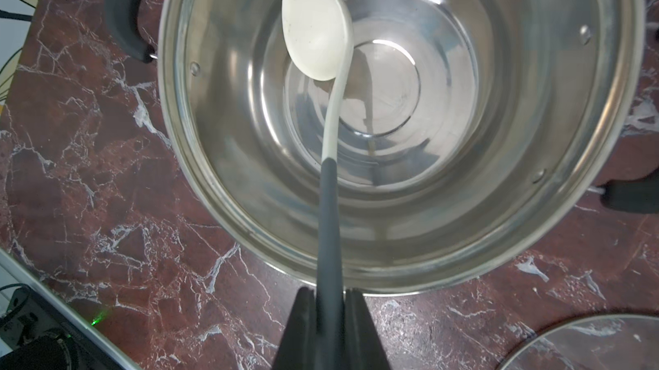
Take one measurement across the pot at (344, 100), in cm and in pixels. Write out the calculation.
Physical size ~ 25.3 cm
Endpoints: (161, 100), (631, 100)
Size in the image = 631 - 161 = 470 px
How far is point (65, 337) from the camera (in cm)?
33.0
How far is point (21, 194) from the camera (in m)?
0.373
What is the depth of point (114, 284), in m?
0.334
